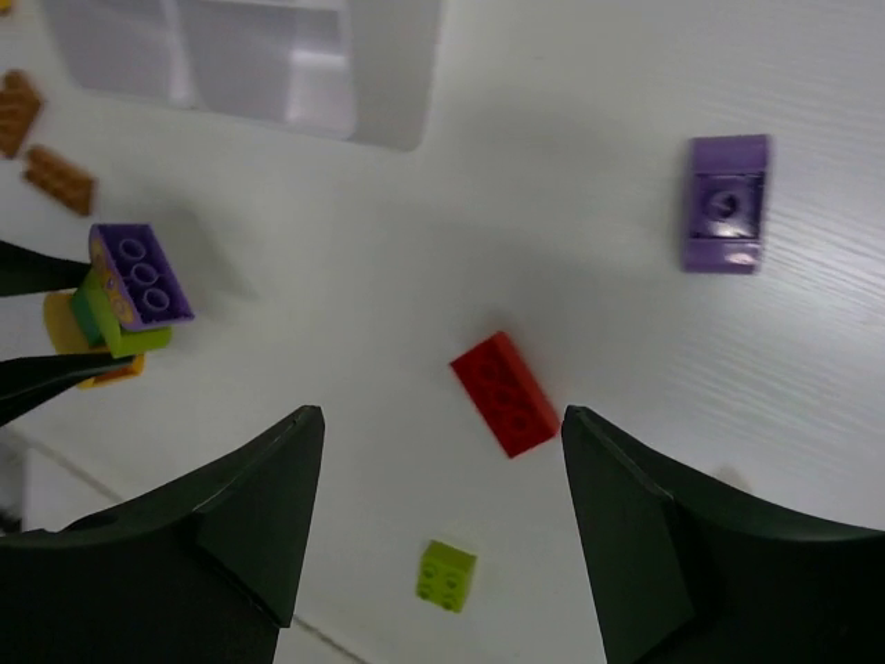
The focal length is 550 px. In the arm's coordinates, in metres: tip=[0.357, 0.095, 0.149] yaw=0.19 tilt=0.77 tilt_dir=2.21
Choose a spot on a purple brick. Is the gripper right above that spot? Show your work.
Purple brick: pixel (729, 166)
Where the gripper would land: (560, 328)
Gap right in the image ≈ 0.076 m
Gap up in the image ≈ 0.079 m
Image right, in the arm's axes = (cos(yaw), sin(yaw)) = (cos(0.19), sin(0.19)) = (0.982, 0.189)
Image up, in the arm's axes = (-sin(yaw), cos(yaw)) = (-0.189, 0.982)
Move = gap right × image right + gap up × image up = 0.076 × (0.982, 0.189) + 0.079 × (-0.189, 0.982) = (0.060, 0.092) m
New position = tip + move = (0.357, 0.095) + (0.060, 0.092) = (0.417, 0.187) m
Distance to move = √(0.060² + 0.092²) = 0.110 m
Lined up (within 0.02 m)? 0.110 ≥ 0.02, so no
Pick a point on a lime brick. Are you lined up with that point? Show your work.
Lime brick: pixel (447, 567)
Where the gripper would land: (560, 328)
Gap right in the image ≈ -0.063 m
Gap up in the image ≈ -0.153 m
Image right, in the arm's axes = (cos(yaw), sin(yaw)) = (cos(0.19), sin(0.19)) = (0.982, 0.189)
Image up, in the arm's axes = (-sin(yaw), cos(yaw)) = (-0.189, 0.982)
Move = gap right × image right + gap up × image up = -0.063 × (0.982, 0.189) + (-0.153) × (-0.189, 0.982) = (-0.033, -0.162) m
New position = tip + move = (0.357, 0.095) + (-0.033, -0.162) = (0.324, -0.067) m
Distance to move = √((-0.033)² + (-0.162)²) = 0.165 m
Lined up (within 0.02 m)? 0.165 ≥ 0.02, so no
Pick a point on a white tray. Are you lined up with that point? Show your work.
White tray: pixel (324, 68)
Where the gripper would land: (560, 328)
Gap right in the image ≈ -0.142 m
Gap up in the image ≈ 0.147 m
Image right, in the arm's axes = (cos(yaw), sin(yaw)) = (cos(0.19), sin(0.19)) = (0.982, 0.189)
Image up, in the arm's axes = (-sin(yaw), cos(yaw)) = (-0.189, 0.982)
Move = gap right × image right + gap up × image up = -0.142 × (0.982, 0.189) + 0.147 × (-0.189, 0.982) = (-0.167, 0.118) m
New position = tip + move = (0.357, 0.095) + (-0.167, 0.118) = (0.190, 0.213) m
Distance to move = √((-0.167)² + 0.118²) = 0.204 m
Lined up (within 0.02 m)? 0.204 ≥ 0.02, so no
